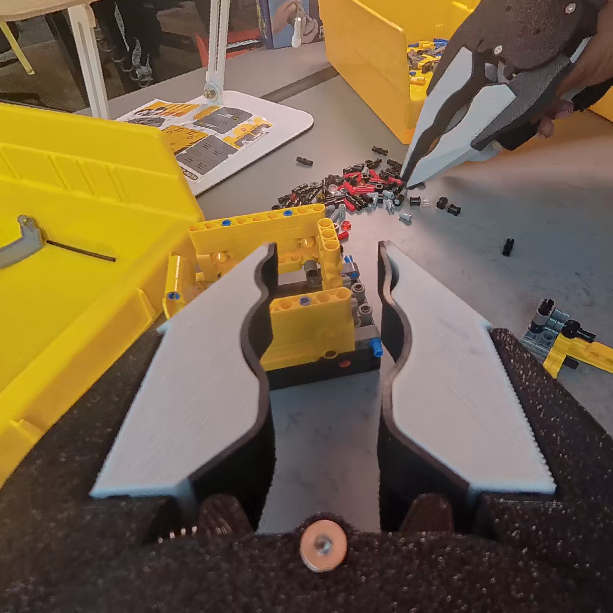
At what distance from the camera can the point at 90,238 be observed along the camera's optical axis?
306 millimetres

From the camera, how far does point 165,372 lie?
86 millimetres

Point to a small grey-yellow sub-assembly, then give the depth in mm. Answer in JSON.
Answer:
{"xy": [573, 344], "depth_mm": 221}

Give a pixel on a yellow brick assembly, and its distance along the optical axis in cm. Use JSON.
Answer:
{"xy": [307, 321], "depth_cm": 17.5}

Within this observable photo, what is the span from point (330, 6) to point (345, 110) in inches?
4.94

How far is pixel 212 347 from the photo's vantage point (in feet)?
0.300

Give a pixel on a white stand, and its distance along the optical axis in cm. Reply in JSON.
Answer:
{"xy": [291, 125], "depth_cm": 42.7}

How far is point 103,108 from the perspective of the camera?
13.58 inches

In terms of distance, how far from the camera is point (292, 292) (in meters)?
0.238

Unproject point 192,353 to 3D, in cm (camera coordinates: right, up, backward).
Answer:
(-2.4, -1.0, -9.0)

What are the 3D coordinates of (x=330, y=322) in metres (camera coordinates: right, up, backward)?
(0.011, -0.006, -0.178)

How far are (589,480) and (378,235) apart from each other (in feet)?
0.846

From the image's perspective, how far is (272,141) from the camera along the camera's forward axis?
0.407 meters

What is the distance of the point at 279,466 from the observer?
200mm

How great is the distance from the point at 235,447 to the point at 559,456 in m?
0.054

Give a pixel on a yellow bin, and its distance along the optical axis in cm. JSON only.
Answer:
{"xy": [9, 329], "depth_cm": 27.0}

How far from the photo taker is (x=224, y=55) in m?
0.417
